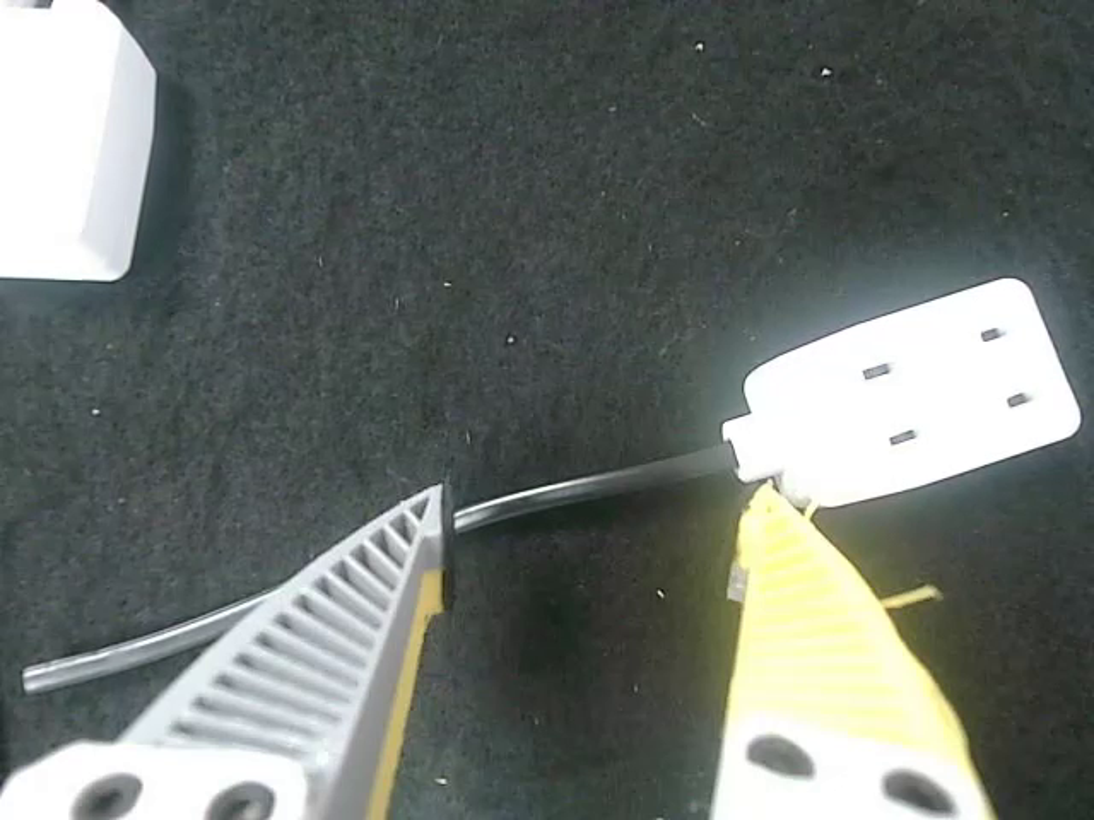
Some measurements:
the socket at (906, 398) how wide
From the image, the width of the socket at (906, 398) is estimated at 3.0 cm.

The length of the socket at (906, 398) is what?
End to end, the socket at (906, 398) spans about 5.8 cm.

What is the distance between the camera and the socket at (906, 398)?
In this image, the depth of the socket at (906, 398) is roughly 13.5 cm.

